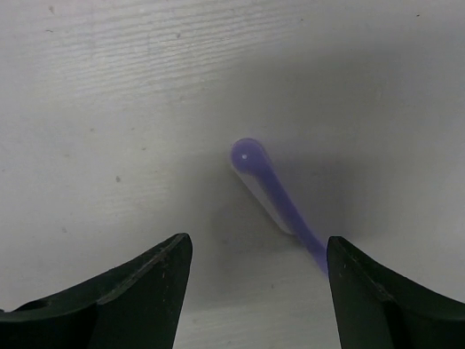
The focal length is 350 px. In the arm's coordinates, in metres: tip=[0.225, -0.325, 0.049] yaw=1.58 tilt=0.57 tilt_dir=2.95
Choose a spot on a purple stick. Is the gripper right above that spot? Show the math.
Purple stick: pixel (279, 207)
Going straight down, the gripper lands at: (253, 219)
Gap right in the image ~ 0.013 m
Gap up in the image ~ 0.006 m
Image right, in the arm's axes = (cos(yaw), sin(yaw)) = (cos(1.58), sin(1.58)) = (-0.009, 1.000)
Image up, in the arm's axes = (-sin(yaw), cos(yaw)) = (-1.000, -0.009)
Move = gap right * image right + gap up * image up = 0.013 * (-0.009, 1.000) + 0.006 * (-1.000, -0.009) = (-0.006, 0.013) m
Target = tip + move = (0.225, -0.325) + (-0.006, 0.013) = (0.219, -0.312) m
Distance to move = sqrt((-0.006)**2 + 0.013**2) = 0.014 m
Lined up (within 0.02 m)? 0.014 < 0.02, so yes
